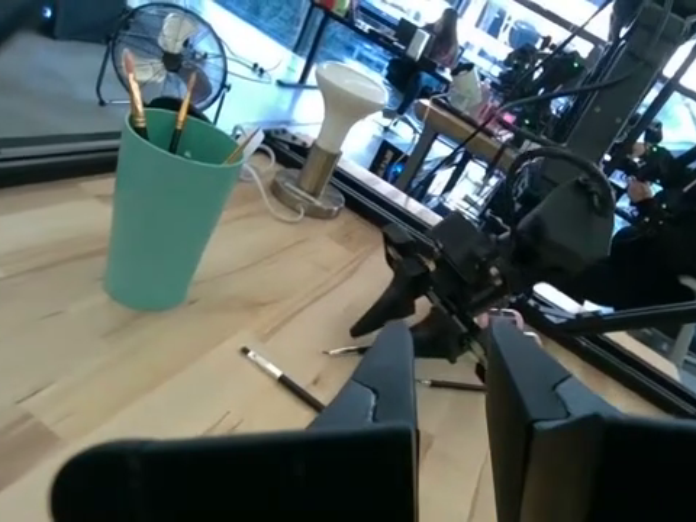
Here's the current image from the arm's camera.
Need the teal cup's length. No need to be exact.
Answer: 139 millimeters
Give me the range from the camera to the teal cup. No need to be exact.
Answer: 295 millimeters
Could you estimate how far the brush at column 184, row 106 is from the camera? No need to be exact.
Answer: 330 millimeters
